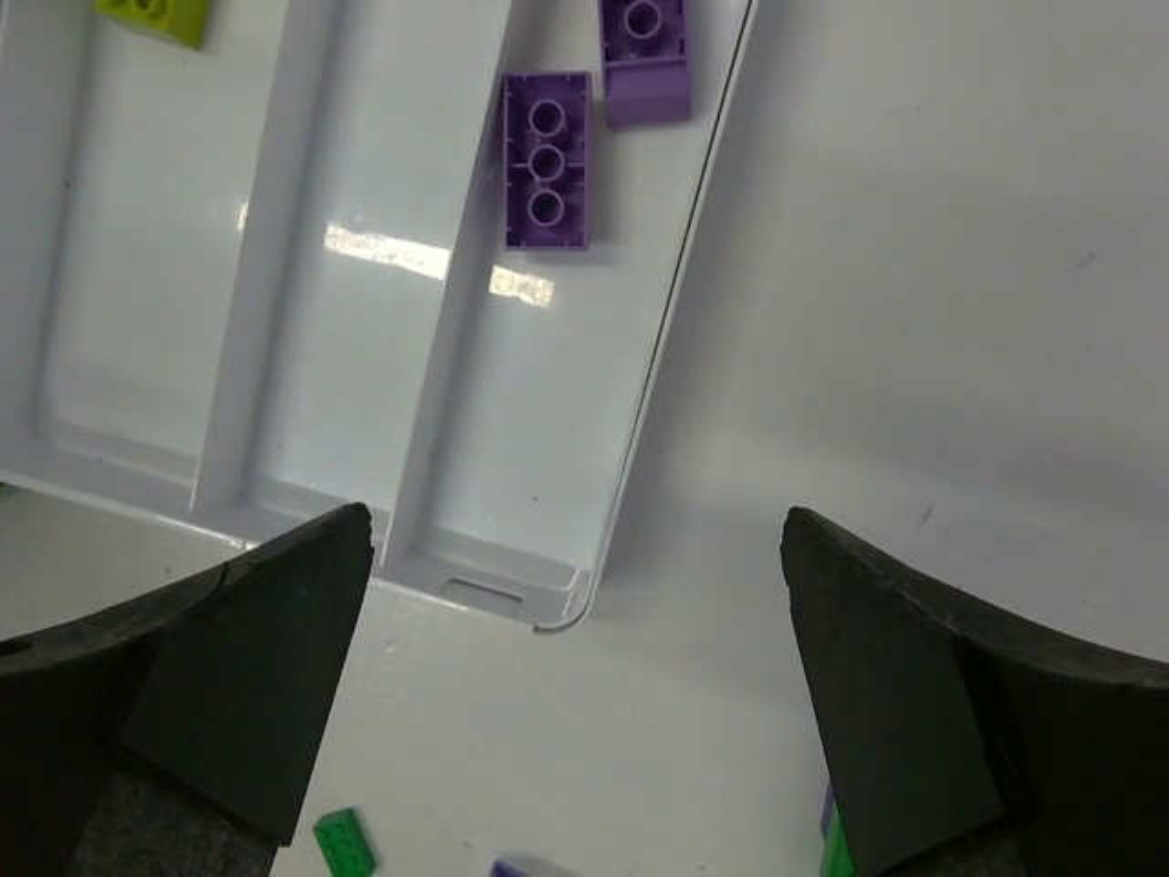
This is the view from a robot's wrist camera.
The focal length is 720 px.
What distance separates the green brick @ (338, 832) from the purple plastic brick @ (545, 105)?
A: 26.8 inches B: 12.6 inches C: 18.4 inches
B
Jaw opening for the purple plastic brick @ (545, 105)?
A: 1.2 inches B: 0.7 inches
A
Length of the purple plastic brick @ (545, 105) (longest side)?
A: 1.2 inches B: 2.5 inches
B
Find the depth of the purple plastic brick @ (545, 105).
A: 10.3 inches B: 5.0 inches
A
